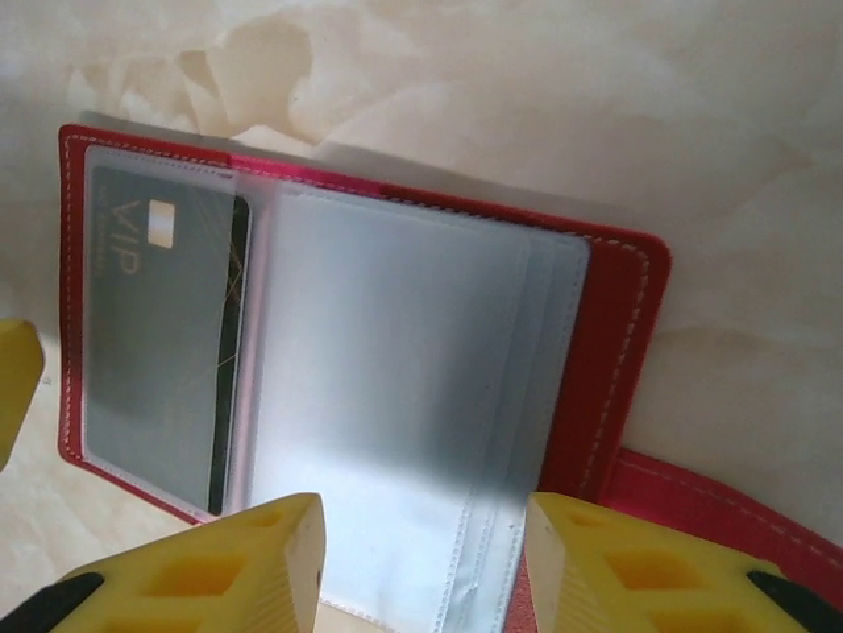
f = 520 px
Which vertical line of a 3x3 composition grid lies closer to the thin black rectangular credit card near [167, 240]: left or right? left
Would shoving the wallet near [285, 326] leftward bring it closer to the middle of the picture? no
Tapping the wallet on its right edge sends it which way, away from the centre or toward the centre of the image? away from the centre
